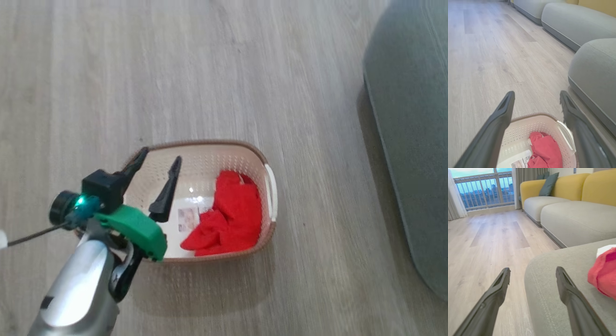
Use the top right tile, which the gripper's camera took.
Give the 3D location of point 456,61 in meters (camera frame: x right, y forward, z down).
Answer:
(-0.567, 0.883, -0.167)

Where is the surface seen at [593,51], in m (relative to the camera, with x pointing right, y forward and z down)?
(0.302, 0.528, -0.158)

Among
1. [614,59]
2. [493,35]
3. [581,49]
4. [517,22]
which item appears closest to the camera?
[614,59]

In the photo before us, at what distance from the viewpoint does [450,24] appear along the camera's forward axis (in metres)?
1.435

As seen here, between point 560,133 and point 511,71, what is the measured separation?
0.586 metres

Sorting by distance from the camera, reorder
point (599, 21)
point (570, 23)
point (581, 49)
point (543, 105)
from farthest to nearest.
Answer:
1. point (570, 23)
2. point (599, 21)
3. point (543, 105)
4. point (581, 49)

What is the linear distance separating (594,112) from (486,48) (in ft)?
3.347

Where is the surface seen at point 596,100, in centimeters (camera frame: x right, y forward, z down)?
(31.8, 54.4, 8.3)

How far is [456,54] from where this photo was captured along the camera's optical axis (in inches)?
37.63

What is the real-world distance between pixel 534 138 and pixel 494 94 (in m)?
0.370

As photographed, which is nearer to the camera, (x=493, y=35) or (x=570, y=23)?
(x=570, y=23)

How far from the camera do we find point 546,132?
496 mm

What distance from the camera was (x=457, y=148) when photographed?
477 millimetres

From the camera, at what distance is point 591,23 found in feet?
3.103

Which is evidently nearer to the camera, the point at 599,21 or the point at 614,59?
the point at 614,59

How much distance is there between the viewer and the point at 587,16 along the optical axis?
1.022 metres

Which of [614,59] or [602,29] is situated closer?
[614,59]

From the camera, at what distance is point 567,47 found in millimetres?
1287

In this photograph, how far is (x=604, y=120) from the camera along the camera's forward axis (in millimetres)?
541

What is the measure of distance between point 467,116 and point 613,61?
721mm

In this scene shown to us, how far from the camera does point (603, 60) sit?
48.3 centimetres

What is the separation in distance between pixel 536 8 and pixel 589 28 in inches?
40.86

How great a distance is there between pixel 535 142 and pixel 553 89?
410mm
